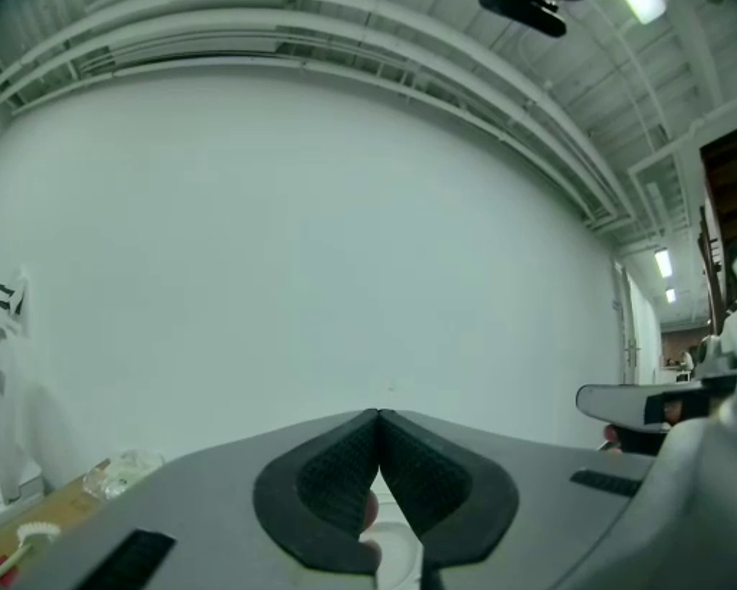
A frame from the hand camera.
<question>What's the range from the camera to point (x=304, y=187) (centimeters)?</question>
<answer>approximately 74.1 centimeters</answer>
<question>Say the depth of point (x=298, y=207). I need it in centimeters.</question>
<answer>approximately 71.7 centimeters</answer>
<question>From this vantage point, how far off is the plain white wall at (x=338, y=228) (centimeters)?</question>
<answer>approximately 74.3 centimeters</answer>
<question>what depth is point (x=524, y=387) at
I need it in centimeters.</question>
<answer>approximately 85.0 centimeters</answer>
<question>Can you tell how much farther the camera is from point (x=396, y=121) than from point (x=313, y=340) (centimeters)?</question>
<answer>approximately 35.1 centimeters</answer>
